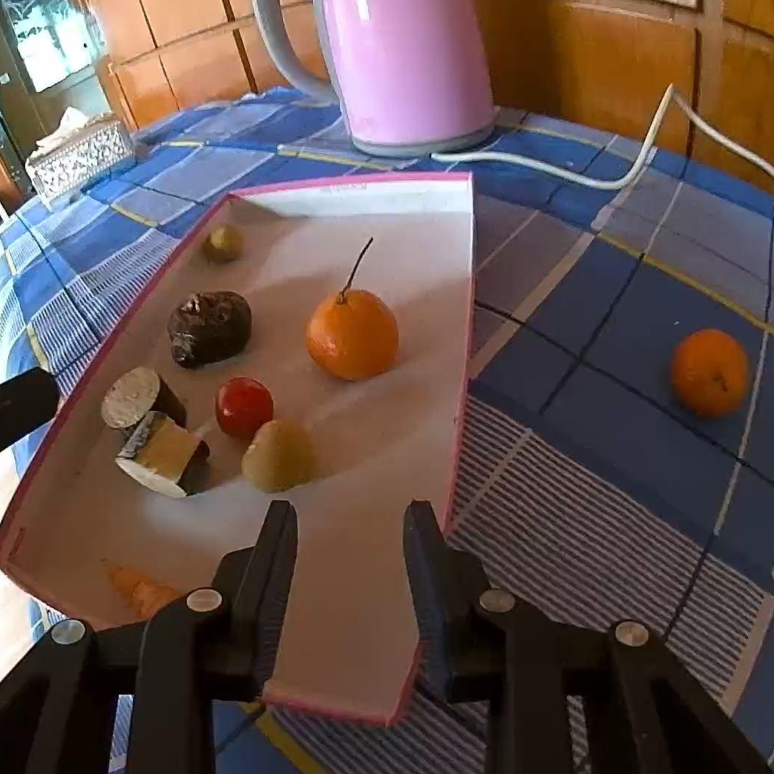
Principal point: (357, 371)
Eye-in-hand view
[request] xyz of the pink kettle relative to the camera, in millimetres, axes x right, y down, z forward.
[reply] (39, -297, 278)
